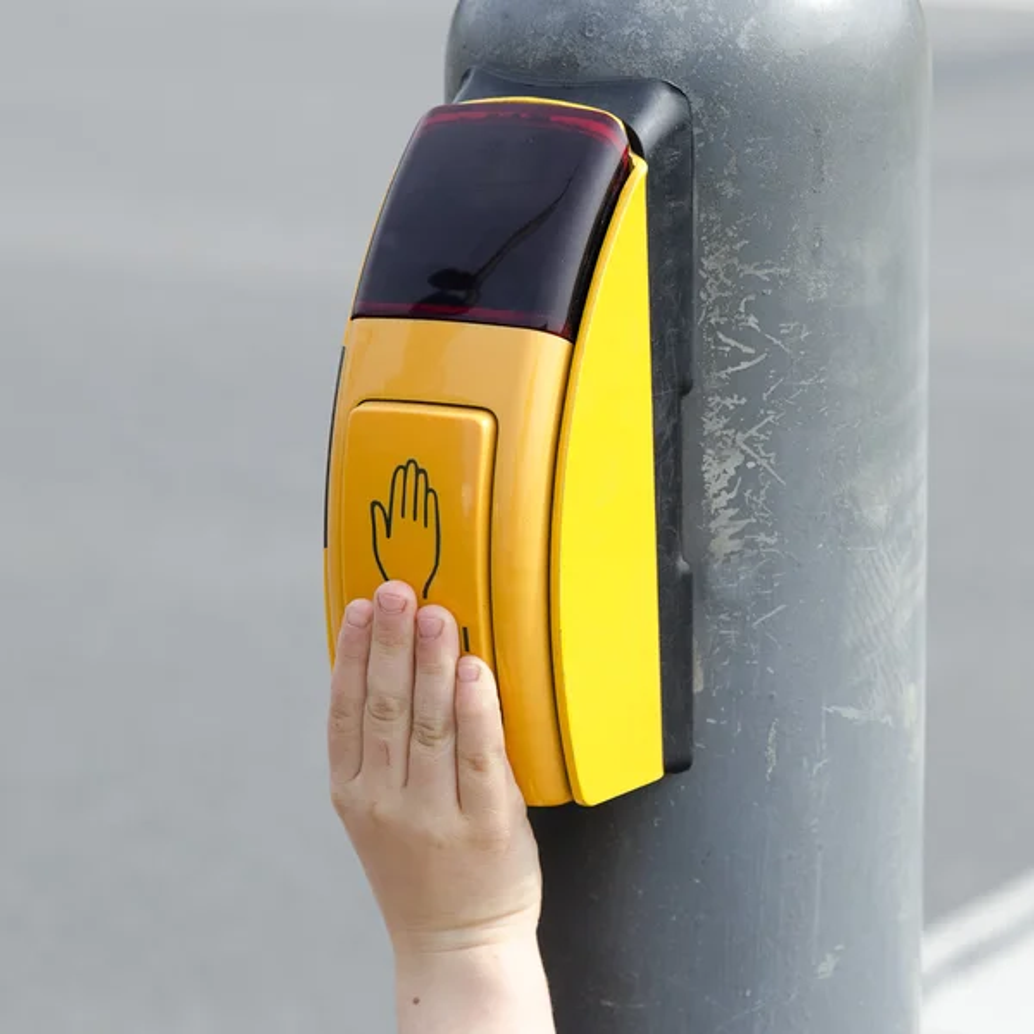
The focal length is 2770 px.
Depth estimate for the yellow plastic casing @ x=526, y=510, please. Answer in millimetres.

984

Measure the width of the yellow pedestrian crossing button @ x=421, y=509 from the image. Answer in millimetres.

55

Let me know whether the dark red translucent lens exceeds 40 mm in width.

Yep

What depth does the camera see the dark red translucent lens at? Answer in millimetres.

1001

